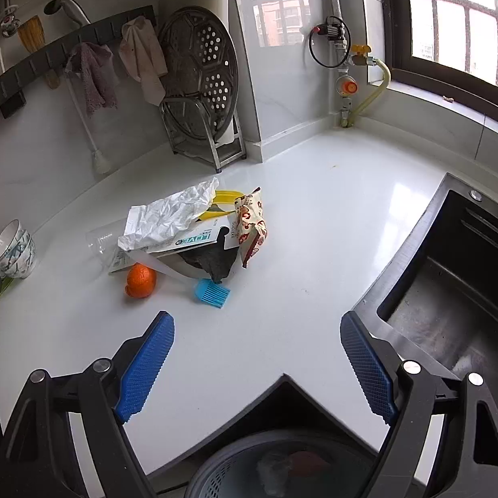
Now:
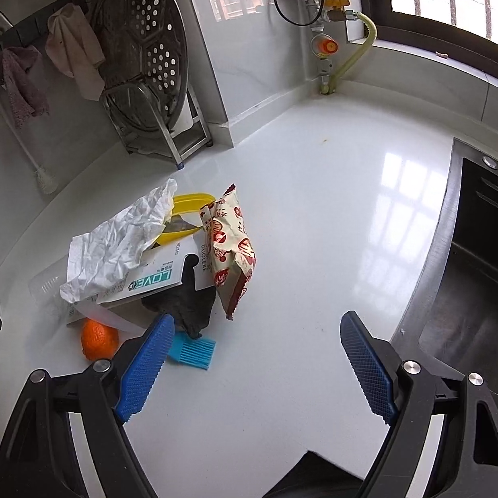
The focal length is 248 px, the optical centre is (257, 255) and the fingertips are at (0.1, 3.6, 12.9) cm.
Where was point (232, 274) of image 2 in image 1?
[251, 235]
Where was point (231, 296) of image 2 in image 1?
[248, 249]
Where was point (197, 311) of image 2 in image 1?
[221, 266]
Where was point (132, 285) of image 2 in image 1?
[178, 242]
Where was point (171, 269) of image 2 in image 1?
[210, 233]
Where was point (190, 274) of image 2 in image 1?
[222, 239]
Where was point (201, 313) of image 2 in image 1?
[223, 268]
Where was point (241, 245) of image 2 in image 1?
[259, 224]
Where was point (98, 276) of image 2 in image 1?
[153, 233]
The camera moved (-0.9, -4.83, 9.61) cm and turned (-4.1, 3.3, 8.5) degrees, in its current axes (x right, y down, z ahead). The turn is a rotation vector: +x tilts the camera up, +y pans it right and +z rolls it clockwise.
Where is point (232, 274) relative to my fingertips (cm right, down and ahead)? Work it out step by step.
Match in image 1: (251, 235)
Lens distortion: small
Without the rotation = (251, 235) rotated by (4.1, -3.3, -8.5) degrees = (232, 219)
Disparity in y = 219 - 274 = -55 px
Pixels from centre = 219 - 255 = -36 px
Depth = (focal length · move down - pixels from centre · move ahead) / disparity = (248 · (-4.83) - (-36) · 9.61) / (-55) = (-1197.84 - (-345.96)) / (-55) = -851.88 / (-55) = 15.5 cm
Right of the camera = (x - centre x) · depth / focal length = (232 - 257) · 15.5 / 248 = -1.6 cm
Down from the camera = (y - centre y) · depth / focal length = (274 - 255) · 15.5 / 248 = 1.2 cm
From the fingertips = (right, down, depth) - fingertips = (-1.6, 1.2, 15.5) - (0.1, 3.6, 12.9) = (-1.7, -2.4, 2.6) cm
Is that point where the fingertips would close? no
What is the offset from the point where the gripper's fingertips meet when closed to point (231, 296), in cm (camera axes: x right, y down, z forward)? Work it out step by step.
Match in image 1: (248, 249)
Lens distortion: small
Without the rotation = (248, 249) rotated by (4.1, -3.3, -8.5) degrees = (232, 234)
Disparity in y = 234 - 296 = -62 px
Pixels from centre = 234 - 255 = -21 px
Depth = (focal length · move down - pixels from centre · move ahead) / disparity = (248 · (-4.83) - (-21) · 9.61) / (-62) = (-1197.84 - (-201.81)) / (-62) = -996.03 / (-62) = 16.1 cm
Right of the camera = (x - centre x) · depth / focal length = (231 - 257) · 16.1 / 248 = -1.7 cm
Down from the camera = (y - centre y) · depth / focal length = (296 - 255) · 16.1 / 248 = 2.7 cm
From the fingertips = (right, down, depth) - fingertips = (-1.7, 2.7, 16.1) - (0.1, 3.6, 12.9) = (-1.8, -0.9, 3.2) cm
Is that point where the fingertips would close? no
